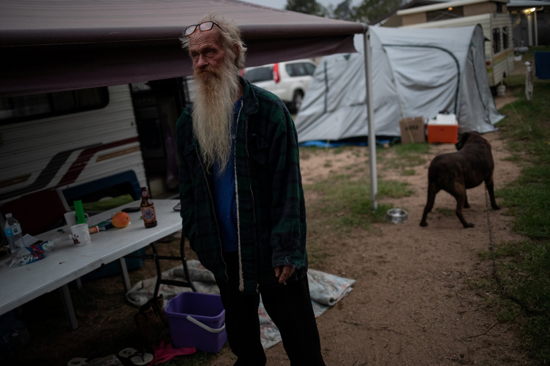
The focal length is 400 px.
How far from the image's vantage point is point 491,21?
34.9 ft

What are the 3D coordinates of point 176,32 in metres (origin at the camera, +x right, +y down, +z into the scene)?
(-0.65, -1.00, 2.64)

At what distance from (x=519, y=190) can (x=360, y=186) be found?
7.00 feet

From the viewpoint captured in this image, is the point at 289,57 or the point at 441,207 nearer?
the point at 289,57

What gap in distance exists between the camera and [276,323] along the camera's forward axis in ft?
6.23

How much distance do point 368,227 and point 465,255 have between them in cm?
123

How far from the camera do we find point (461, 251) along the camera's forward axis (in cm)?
382

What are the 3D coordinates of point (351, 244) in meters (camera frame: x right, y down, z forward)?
(0.85, 0.68, 4.42)

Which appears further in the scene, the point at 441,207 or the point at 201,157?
the point at 441,207

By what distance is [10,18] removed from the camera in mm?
2309

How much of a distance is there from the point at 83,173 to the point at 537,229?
4.77m

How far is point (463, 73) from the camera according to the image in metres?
8.28

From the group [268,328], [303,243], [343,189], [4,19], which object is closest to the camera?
[303,243]

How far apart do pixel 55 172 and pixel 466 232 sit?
4.41 metres

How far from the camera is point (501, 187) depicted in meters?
5.17

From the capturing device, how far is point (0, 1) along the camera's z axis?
108 inches

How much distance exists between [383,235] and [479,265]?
1.17 metres

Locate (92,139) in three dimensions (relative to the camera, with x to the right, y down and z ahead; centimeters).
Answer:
(-211, -50, 461)

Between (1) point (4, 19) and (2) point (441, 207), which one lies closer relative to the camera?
(1) point (4, 19)

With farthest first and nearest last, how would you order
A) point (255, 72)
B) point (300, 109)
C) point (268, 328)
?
point (255, 72) > point (300, 109) > point (268, 328)

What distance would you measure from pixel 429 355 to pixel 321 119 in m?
7.43

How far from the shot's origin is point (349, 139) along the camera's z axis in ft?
30.0

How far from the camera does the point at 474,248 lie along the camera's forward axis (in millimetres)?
3812
